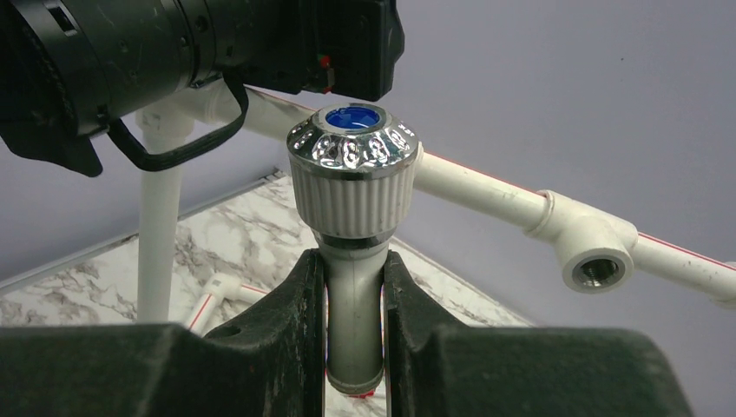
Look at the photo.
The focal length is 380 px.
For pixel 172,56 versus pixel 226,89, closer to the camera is pixel 172,56.
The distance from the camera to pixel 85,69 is 11 cm.
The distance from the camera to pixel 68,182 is 52 cm.
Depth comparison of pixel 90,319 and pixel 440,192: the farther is pixel 90,319.
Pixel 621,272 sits 22 cm from the camera.
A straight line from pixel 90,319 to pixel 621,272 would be 57 cm long.
